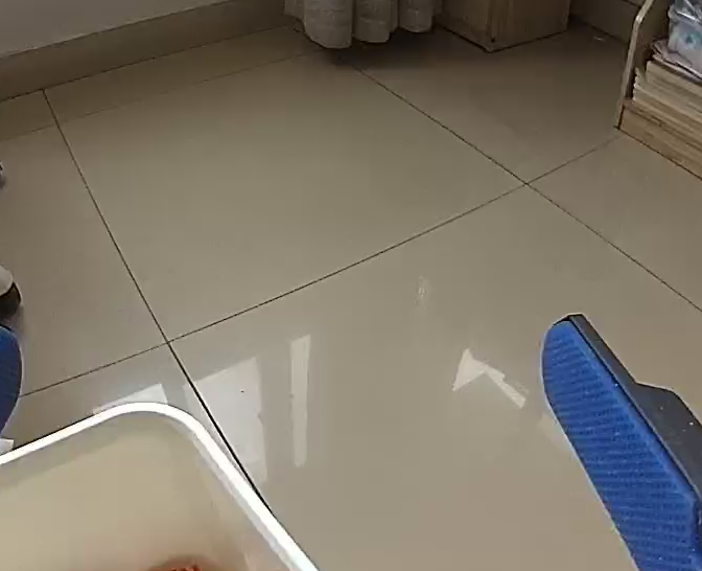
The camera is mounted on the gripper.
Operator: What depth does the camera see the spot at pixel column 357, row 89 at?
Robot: Around 1201 millimetres
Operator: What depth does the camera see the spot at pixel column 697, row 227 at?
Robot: Around 917 millimetres
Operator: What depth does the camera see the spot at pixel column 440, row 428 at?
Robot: Around 687 millimetres
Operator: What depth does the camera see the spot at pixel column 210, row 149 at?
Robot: Around 1040 millimetres
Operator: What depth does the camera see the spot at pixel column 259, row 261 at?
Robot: Around 858 millimetres
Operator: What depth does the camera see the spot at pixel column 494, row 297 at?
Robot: Around 824 millimetres
